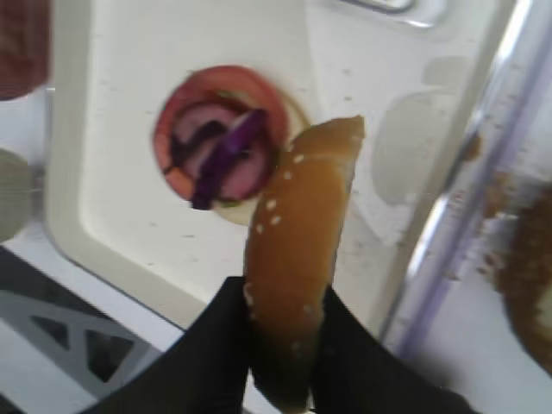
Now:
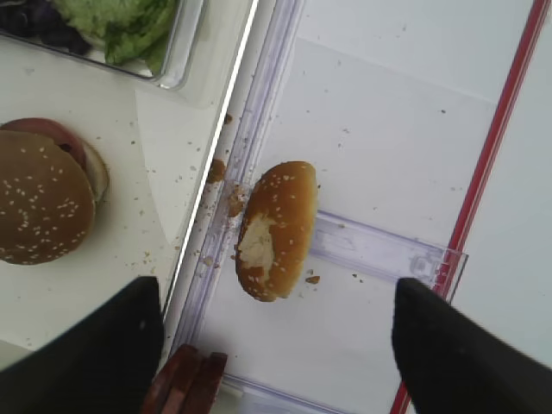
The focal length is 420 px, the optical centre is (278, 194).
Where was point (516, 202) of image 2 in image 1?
out of view
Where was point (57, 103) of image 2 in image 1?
[265, 47]
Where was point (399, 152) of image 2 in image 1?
out of view
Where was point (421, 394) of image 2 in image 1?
on the gripper
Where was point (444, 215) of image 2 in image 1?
out of view
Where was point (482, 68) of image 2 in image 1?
out of view
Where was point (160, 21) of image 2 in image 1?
out of view
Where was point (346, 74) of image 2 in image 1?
out of view
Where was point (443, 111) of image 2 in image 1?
out of view
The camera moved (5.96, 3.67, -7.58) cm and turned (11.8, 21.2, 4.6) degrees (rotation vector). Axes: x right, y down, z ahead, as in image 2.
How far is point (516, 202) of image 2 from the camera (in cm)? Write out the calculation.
Same point in image 1: out of view, so can't triangulate
Depth by eye ≈ 30.2 cm
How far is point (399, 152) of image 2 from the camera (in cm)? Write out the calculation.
Same point in image 1: out of view, so can't triangulate
Depth by eye ≈ 30.4 cm
